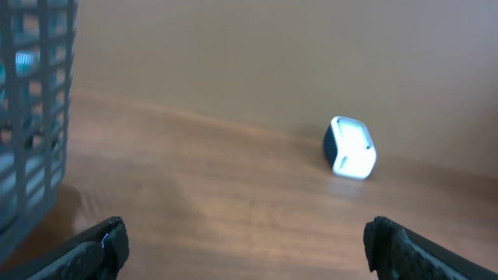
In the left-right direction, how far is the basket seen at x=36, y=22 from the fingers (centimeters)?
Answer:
14.8 centimeters left
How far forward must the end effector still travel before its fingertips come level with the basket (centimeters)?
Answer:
12.2 centimeters
